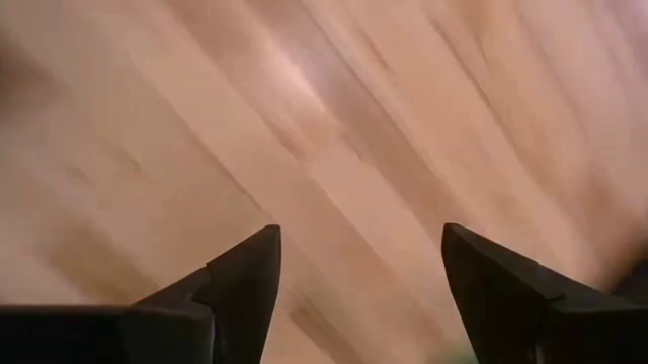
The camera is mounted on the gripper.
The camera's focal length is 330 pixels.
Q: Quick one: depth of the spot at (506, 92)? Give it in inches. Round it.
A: ~11in
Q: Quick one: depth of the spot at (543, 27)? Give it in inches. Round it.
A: ~11in
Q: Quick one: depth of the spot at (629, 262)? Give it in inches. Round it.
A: ~14in
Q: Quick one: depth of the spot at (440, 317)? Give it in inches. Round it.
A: ~12in
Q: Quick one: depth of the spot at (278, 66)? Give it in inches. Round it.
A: ~9in
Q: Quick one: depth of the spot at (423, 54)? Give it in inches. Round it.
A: ~10in
